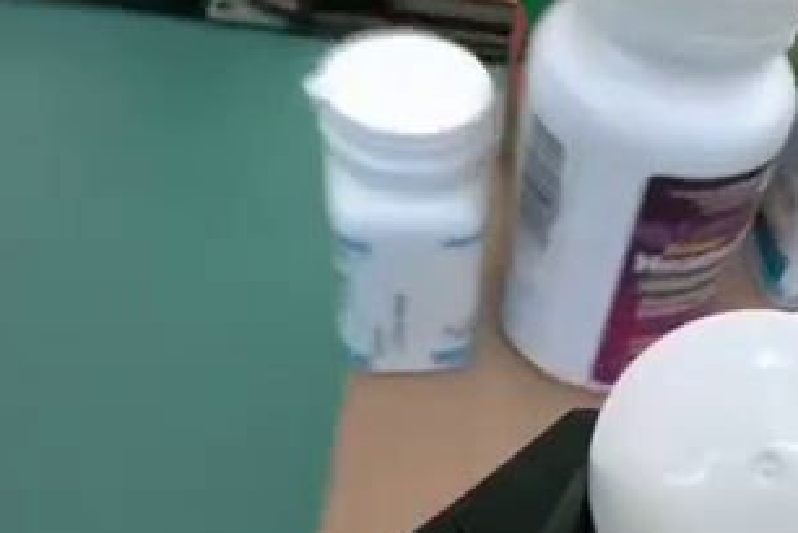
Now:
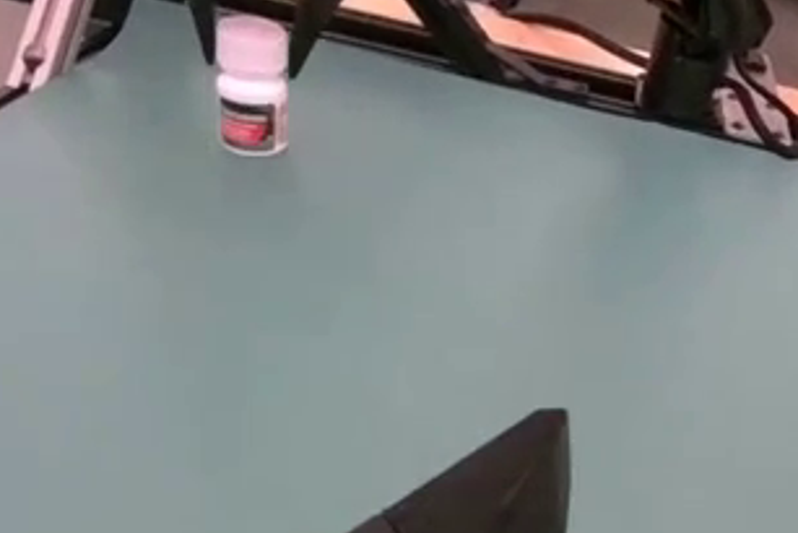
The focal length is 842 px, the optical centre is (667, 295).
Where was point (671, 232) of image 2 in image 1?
[83, 170]
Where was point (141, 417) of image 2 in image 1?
out of view
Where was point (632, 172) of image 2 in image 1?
[61, 92]
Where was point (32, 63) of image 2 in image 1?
out of view
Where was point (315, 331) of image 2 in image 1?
out of view
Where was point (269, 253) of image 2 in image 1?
out of view
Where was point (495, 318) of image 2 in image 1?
out of view
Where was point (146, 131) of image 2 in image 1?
out of view
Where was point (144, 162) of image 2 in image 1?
out of view
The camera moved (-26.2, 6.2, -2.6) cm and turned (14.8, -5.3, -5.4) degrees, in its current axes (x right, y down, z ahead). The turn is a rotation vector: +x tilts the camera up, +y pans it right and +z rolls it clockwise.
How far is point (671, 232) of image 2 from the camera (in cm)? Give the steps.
Match in image 1: (83, 170)
Lens distortion: small
Without the rotation = (83, 170) rotated by (-14.8, 5.3, 5.4) degrees = (201, 342)
Disparity in x = 201 - 671 = -470 px
Pixels from centre = 201 - 667 = -466 px
Depth = (focal length * move right - pixels from centre * move ahead) / disparity = (842 * (-26.2) - (-466) * (-2.6)) / (-470) = (-22060.4 - 1211.6) / (-470) = -23272 / (-470) = 49.5 cm
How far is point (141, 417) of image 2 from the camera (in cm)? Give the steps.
Match in image 1: out of view, so can't triangulate
Depth by eye: about 30.0 cm
